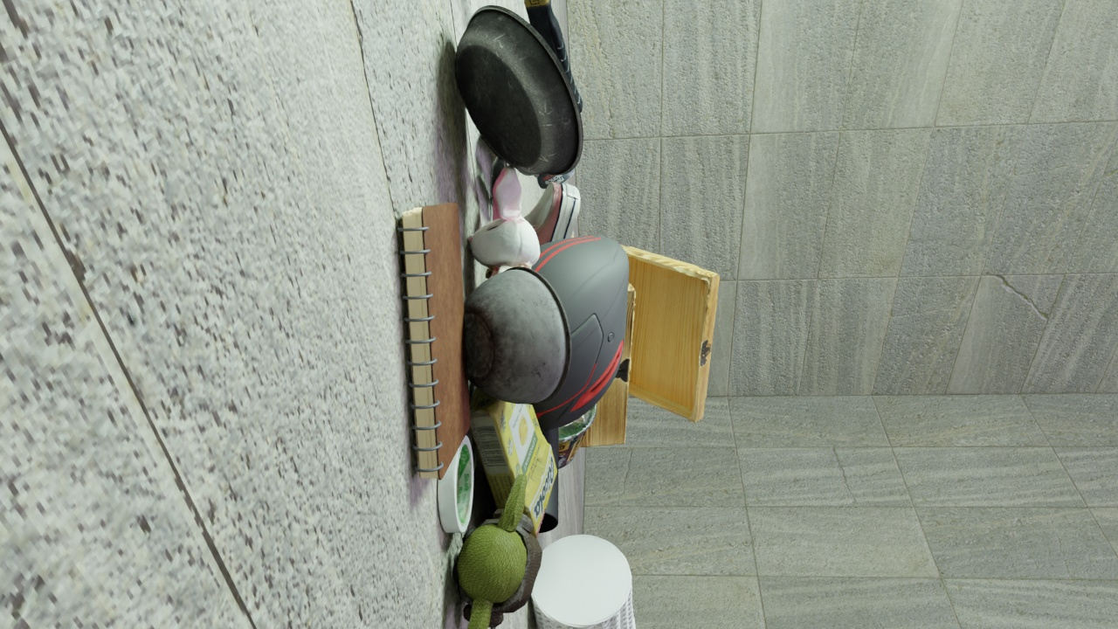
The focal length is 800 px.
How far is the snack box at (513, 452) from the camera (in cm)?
92.2
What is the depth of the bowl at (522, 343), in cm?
81.3
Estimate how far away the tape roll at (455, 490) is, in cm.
79.1
